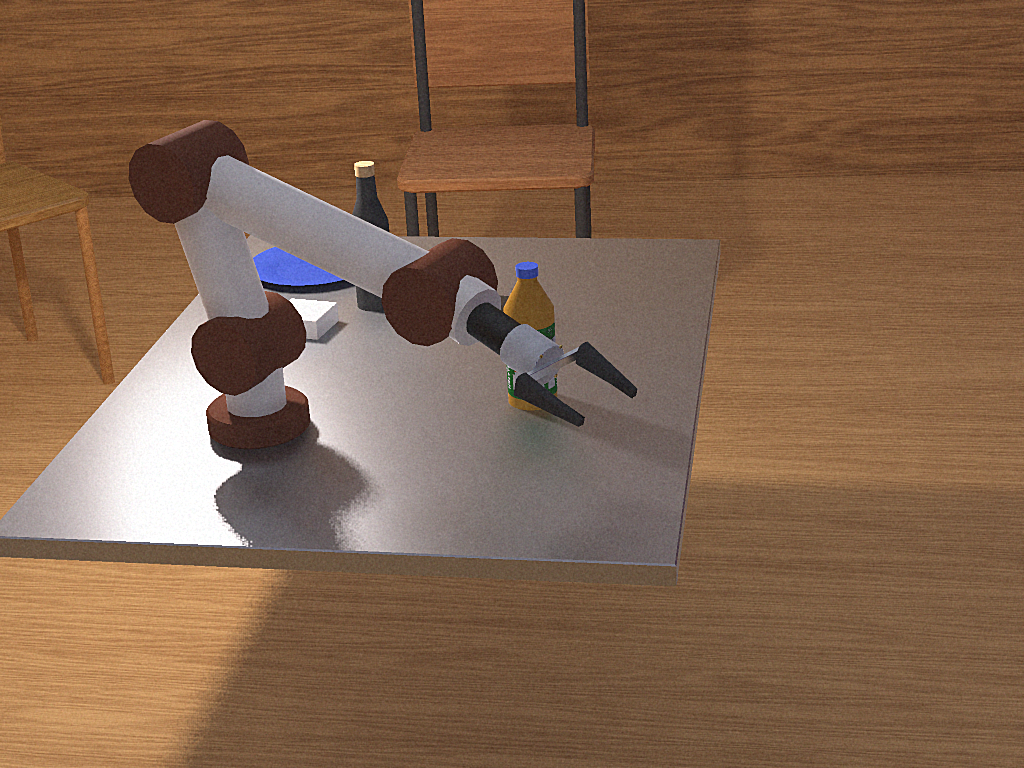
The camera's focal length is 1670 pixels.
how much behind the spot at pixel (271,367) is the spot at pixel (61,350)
around 192 centimetres
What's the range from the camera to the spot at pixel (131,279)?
around 452 centimetres
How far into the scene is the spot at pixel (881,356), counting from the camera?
around 383 centimetres
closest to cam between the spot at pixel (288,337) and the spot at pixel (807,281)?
the spot at pixel (288,337)
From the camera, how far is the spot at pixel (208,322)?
around 214 centimetres
